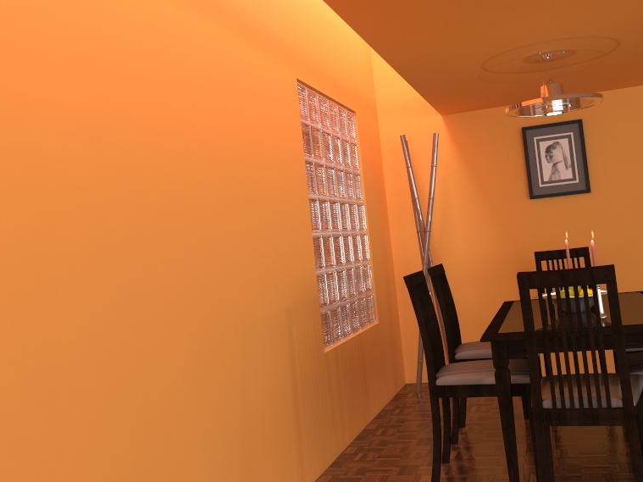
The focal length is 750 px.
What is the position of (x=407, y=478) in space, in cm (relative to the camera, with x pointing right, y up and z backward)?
(34, -93, -300)

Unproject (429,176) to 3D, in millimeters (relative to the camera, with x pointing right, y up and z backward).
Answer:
(707, 421, -4888)

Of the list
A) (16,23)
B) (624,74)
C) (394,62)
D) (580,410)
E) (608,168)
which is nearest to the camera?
(16,23)

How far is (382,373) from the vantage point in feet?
14.3

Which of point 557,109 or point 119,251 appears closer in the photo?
point 119,251

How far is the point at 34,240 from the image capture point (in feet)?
5.15

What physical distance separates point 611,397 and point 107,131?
1634 millimetres

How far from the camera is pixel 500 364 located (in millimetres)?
2632

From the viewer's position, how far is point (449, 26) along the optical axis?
2.80 metres

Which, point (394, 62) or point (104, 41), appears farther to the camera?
point (394, 62)

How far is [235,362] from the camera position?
2.46 meters

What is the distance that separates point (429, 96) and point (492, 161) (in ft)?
2.78

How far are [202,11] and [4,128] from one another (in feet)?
3.74

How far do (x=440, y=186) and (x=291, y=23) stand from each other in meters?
1.85

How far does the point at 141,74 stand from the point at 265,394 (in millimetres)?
1215

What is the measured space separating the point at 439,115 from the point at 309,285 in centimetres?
206

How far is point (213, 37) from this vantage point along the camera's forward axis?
254 centimetres

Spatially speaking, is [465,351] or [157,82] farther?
[465,351]

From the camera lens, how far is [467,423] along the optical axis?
3.77 meters

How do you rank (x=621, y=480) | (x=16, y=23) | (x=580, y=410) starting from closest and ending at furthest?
(x=16, y=23), (x=580, y=410), (x=621, y=480)

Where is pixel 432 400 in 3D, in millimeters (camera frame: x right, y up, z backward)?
(420, -602, -2875)

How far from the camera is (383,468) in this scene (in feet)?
10.4

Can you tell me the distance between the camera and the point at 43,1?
1.67 metres
